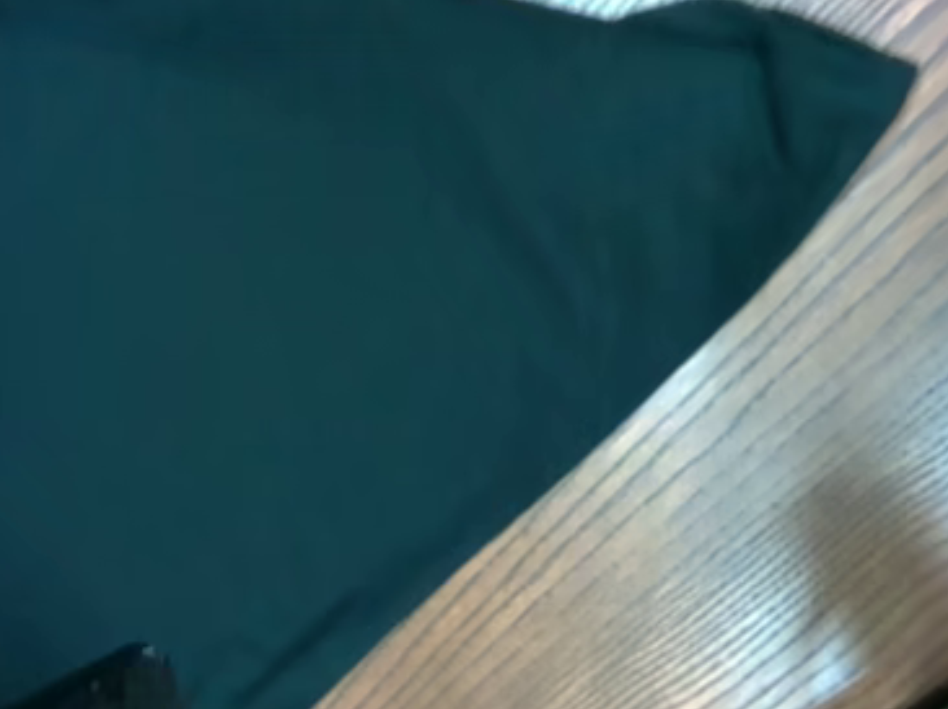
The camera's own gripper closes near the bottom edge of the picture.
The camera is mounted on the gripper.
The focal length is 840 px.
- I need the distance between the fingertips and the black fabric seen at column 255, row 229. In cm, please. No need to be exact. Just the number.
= 29
